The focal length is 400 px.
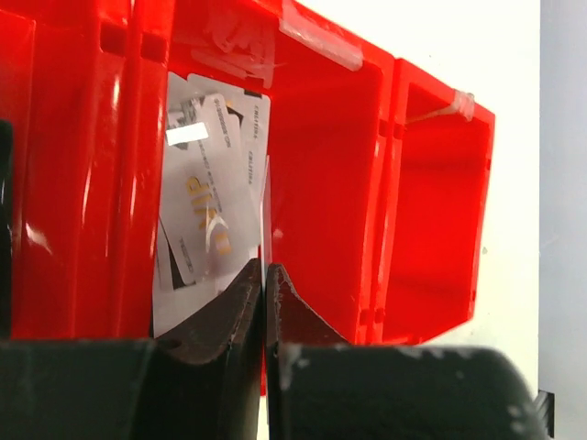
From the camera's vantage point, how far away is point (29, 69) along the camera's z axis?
0.480 feet

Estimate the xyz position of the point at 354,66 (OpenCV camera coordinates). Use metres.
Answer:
(0.025, -0.064, 0.166)

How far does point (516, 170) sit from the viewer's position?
0.50 metres

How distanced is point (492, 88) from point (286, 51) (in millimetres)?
359

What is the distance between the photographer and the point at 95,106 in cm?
10.8

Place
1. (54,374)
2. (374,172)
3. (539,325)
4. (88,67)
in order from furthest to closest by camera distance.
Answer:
1. (539,325)
2. (374,172)
3. (88,67)
4. (54,374)

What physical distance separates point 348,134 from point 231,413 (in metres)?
0.14

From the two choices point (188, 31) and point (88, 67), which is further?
point (188, 31)

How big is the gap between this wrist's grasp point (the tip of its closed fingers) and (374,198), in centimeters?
6.3

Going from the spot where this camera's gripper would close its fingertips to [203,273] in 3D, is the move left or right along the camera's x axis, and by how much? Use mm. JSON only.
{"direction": "left", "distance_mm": 36}

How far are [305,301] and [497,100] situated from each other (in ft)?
1.23

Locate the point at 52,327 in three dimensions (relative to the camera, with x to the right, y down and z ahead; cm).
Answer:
(-7.3, 3.3, 11.7)

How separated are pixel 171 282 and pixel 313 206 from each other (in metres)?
0.08

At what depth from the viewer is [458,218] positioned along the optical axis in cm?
27.0

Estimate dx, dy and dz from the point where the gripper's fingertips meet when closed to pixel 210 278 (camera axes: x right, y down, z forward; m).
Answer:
(-0.033, 0.011, 0.054)

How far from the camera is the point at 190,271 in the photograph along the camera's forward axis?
19.5cm

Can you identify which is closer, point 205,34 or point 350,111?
point 205,34

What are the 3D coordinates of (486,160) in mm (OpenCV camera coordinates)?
(123, -38, 257)

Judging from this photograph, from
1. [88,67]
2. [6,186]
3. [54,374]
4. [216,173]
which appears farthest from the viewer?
[216,173]

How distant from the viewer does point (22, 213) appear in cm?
14.2

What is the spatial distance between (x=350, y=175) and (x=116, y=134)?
0.347 feet

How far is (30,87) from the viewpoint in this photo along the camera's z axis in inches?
5.73

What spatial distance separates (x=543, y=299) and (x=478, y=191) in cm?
50.9

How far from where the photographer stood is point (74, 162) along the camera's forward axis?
110 mm

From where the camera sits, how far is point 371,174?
177 millimetres

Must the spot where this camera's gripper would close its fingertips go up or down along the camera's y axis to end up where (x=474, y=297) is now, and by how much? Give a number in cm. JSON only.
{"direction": "down", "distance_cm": 3.3}

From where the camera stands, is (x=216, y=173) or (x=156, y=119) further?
(x=216, y=173)
